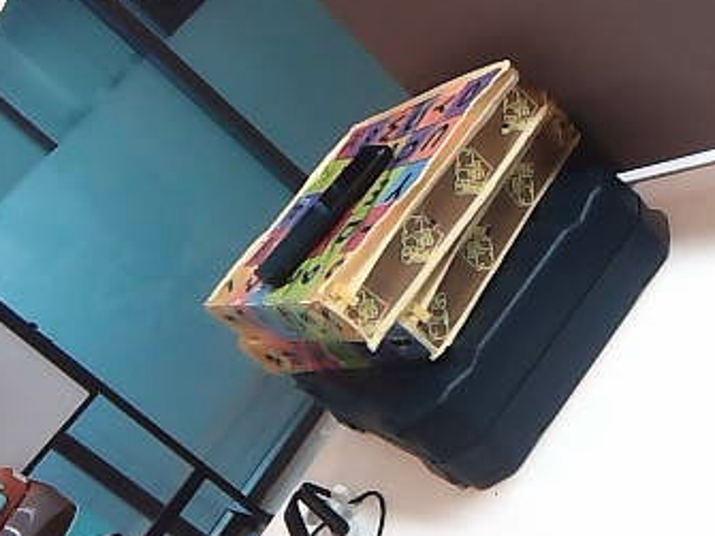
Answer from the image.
how far between the surface at (24, 428) and the surface at (69, 522)
172cm
Tell me the distance between the surface at (50, 92) and the surface at (577, 116).
239cm
How far off is the surface at (163, 517) from whoever took this picture?
297cm
Work out how far the surface at (69, 522) is from the camera's viewpoint.
87cm
Say whether the surface at (24, 428) is located less than 400cm from the camera that shot this. Write 1 for yes and 0 for no.
1
Check whether the distance from the camera to the surface at (50, 92) is below 200cm. Write 1 for yes and 0 for no.
0
